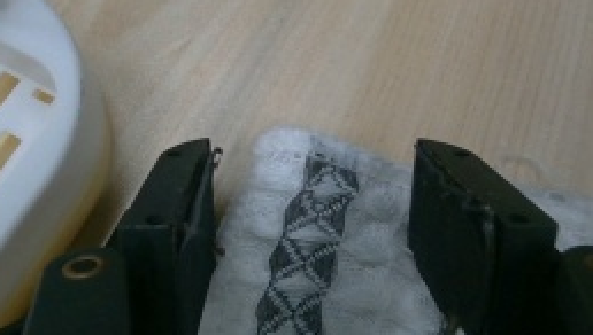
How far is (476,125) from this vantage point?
0.407ft

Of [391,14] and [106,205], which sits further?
[391,14]

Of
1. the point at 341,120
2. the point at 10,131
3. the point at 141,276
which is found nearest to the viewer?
the point at 141,276

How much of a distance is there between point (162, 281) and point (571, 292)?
5.1 centimetres

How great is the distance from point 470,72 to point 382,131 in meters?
0.030

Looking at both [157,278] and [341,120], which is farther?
[341,120]

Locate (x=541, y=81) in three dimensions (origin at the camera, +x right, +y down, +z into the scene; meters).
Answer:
(0.063, -0.022, 0.130)

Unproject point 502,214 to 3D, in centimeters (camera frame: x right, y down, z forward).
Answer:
(2.8, 0.6, 7.0)

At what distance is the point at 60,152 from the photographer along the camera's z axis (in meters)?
0.085

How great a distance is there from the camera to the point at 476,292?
7.2 cm

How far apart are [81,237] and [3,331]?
4.5 cm

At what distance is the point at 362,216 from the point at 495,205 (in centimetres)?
4.0

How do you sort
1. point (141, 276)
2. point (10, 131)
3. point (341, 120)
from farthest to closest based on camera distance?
point (341, 120)
point (10, 131)
point (141, 276)

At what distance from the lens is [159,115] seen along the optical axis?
117 millimetres

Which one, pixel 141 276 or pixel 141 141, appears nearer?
pixel 141 276

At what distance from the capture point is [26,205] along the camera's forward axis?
0.082 m

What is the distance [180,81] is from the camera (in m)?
0.120

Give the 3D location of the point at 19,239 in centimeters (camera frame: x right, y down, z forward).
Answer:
(-4.7, 1.2, 8.3)

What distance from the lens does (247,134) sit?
0.385ft

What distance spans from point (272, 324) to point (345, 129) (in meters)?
0.048

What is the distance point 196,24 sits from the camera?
0.126 meters

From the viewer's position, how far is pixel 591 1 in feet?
0.459
